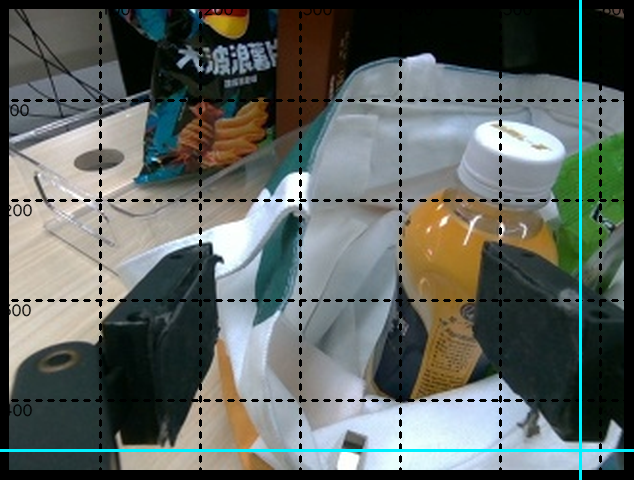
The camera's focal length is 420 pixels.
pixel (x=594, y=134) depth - 0.308 m.
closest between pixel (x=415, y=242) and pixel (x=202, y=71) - Pixel (x=415, y=242).
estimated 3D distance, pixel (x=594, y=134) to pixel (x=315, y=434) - 0.294 m.
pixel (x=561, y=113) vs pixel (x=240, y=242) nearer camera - Pixel (x=240, y=242).
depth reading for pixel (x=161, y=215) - 0.251 m.
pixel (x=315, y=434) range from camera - 0.171 m.
